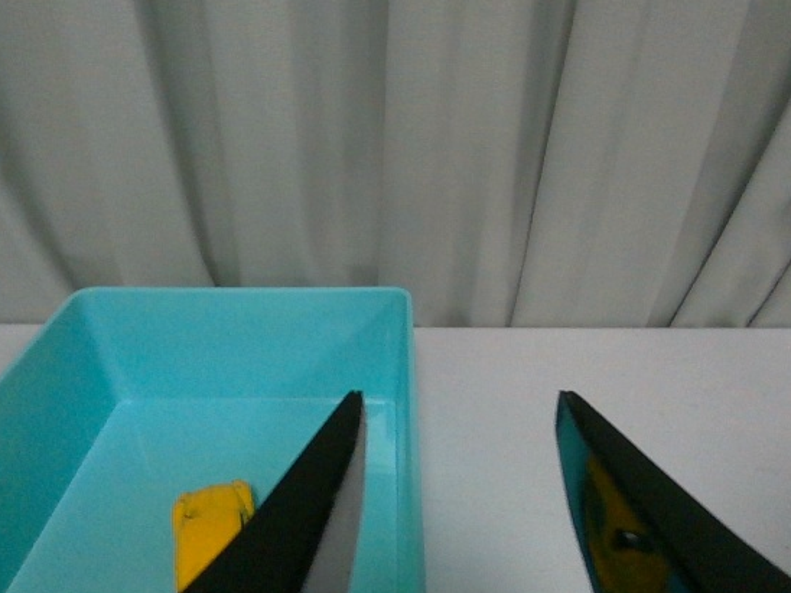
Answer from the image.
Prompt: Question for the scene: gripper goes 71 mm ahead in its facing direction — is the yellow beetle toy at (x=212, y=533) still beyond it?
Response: yes

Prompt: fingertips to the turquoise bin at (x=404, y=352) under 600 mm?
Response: yes

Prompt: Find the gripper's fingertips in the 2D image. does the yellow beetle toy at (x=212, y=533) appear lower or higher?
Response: lower

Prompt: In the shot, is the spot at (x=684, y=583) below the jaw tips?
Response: yes

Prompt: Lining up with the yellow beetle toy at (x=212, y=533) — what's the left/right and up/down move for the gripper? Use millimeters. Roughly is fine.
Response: left by 111 mm and down by 212 mm

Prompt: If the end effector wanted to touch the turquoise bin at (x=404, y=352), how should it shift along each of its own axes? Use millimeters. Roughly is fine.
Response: left by 5 mm, down by 159 mm and forward by 217 mm

